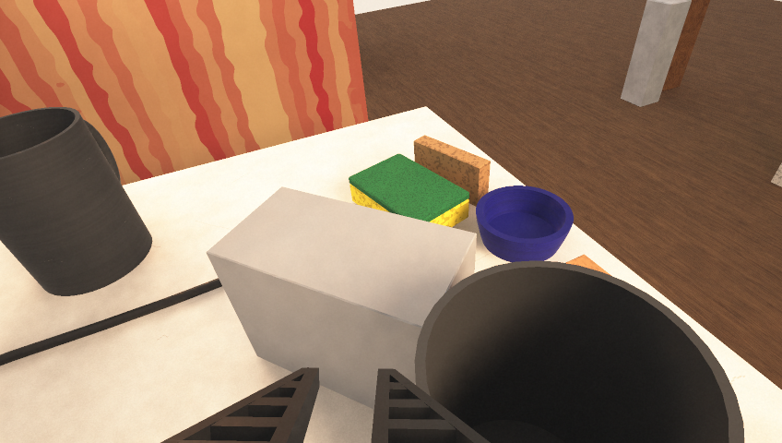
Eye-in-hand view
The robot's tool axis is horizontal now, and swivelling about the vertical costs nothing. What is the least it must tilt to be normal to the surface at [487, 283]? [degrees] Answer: 0
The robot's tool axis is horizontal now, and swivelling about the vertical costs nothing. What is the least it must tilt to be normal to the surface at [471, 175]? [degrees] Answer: 0
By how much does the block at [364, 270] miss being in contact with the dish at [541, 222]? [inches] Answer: 2.8
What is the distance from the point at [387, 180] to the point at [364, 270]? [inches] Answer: 6.9
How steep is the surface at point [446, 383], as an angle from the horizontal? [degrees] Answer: 90
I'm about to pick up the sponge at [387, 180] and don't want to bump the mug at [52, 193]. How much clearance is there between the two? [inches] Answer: 6.7
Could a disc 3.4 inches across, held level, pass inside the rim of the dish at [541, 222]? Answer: No.
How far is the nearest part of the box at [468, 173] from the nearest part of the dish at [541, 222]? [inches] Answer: 0.5
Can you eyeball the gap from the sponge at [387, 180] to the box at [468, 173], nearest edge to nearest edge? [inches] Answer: 0.3
